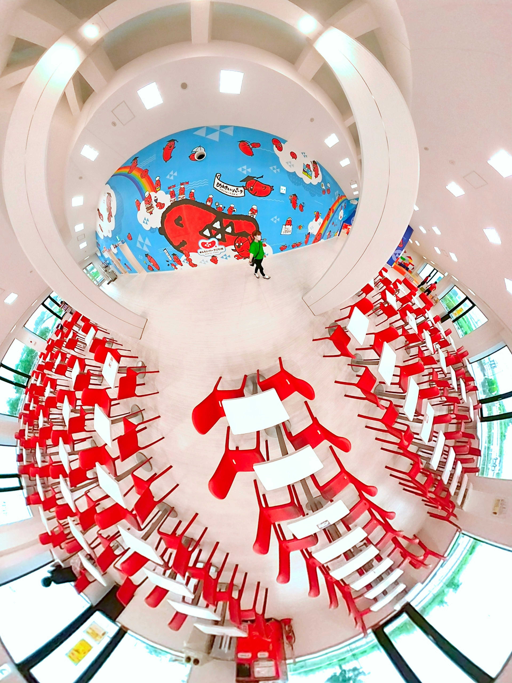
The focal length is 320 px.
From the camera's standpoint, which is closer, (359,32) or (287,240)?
(359,32)

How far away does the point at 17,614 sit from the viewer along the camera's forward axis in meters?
5.10

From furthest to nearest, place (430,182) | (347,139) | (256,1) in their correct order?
(430,182)
(347,139)
(256,1)

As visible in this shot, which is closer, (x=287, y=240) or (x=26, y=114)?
(x=26, y=114)

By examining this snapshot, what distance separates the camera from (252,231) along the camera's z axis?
505 centimetres

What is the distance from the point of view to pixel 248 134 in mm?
4547

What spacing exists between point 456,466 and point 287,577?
10.3ft

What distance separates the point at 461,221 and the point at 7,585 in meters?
9.54

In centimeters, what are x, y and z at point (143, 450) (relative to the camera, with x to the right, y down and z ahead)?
(-160, 155, 457)

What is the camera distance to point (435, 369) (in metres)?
6.25

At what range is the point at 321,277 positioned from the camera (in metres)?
4.93

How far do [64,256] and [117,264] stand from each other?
228 centimetres

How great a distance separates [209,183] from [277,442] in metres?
3.78

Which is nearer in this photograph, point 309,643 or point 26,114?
point 26,114

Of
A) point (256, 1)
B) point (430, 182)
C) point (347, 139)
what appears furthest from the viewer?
point (430, 182)

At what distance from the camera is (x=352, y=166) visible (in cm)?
511

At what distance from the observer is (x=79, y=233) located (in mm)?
6055

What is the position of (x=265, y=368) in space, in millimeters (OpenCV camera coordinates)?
(116, 351, 4141)

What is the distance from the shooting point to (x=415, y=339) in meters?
5.15

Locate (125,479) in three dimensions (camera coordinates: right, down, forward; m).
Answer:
(-2.04, 2.16, 5.02)

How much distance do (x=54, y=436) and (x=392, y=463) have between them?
513cm

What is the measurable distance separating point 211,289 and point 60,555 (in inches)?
212

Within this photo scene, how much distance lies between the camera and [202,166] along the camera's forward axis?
463 centimetres
